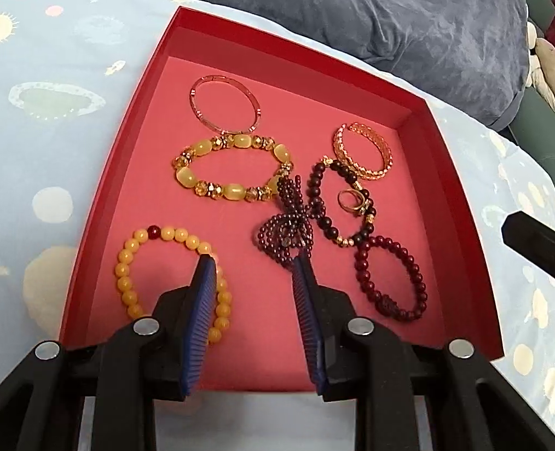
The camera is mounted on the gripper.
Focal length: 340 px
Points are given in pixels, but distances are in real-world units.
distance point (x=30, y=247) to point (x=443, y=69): 101.3 cm
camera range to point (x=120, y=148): 14.6 cm
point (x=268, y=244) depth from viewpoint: 19.5 cm
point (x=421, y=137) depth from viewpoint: 28.7 cm
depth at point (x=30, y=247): 13.9 cm
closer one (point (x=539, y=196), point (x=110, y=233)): point (x=110, y=233)
